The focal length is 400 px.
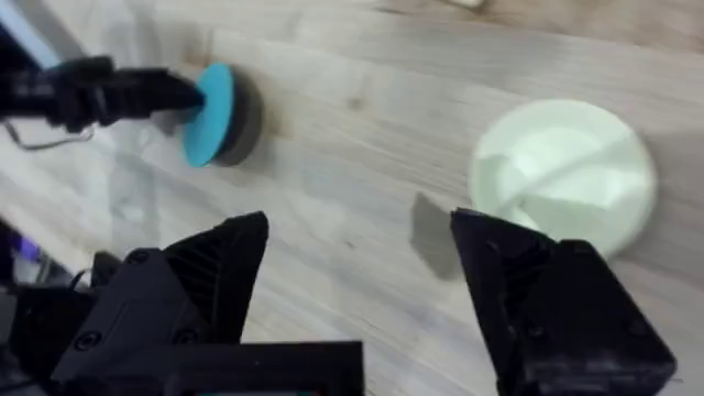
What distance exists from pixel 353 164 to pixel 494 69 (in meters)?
0.14

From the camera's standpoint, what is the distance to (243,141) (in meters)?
0.43

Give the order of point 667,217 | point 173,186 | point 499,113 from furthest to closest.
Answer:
point 173,186 → point 499,113 → point 667,217

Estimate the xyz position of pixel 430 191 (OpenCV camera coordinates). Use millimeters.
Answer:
(62, 0, 337)

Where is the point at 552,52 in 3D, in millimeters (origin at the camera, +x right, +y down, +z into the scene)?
(140, -100, 288)

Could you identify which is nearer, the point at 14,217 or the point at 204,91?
the point at 204,91

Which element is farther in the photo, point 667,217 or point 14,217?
point 14,217

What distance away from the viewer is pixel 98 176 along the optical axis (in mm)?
571

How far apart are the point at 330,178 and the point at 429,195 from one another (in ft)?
0.33

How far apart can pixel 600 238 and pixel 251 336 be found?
35.5cm

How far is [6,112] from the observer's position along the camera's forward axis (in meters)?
0.41

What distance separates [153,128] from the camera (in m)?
0.51

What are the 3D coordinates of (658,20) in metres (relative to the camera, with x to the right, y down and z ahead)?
(0.193, -0.111, 0.258)

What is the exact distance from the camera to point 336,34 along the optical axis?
1.224 feet

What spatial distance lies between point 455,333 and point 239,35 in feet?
1.20

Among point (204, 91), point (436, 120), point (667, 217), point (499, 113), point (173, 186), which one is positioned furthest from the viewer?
point (173, 186)

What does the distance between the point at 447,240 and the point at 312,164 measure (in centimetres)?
14.8

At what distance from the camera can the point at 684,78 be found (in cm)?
25.3

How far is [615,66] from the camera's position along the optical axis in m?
0.27

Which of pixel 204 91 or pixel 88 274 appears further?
pixel 88 274

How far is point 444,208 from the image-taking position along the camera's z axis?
1.086 feet

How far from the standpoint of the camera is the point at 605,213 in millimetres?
270

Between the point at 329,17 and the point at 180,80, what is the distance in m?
0.19
